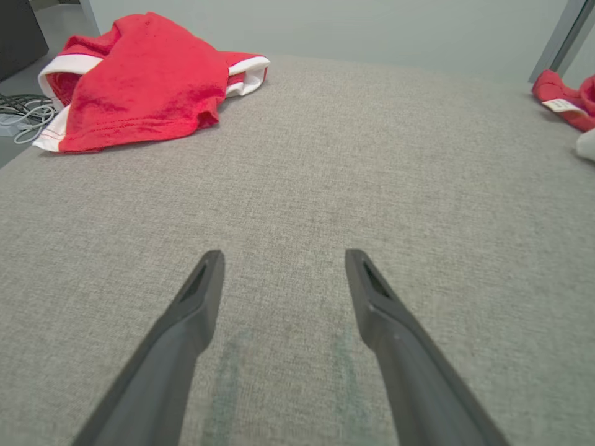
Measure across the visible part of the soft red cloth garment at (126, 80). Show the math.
Physical size ≈ 20.9 cm
Endpoints: (45, 94), (265, 58)
Size in pixels = sqrt((265 - 45)^2 + (94 - 58)^2) = 223 px
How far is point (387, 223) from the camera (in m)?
0.176
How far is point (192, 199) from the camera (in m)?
0.191
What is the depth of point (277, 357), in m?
0.133
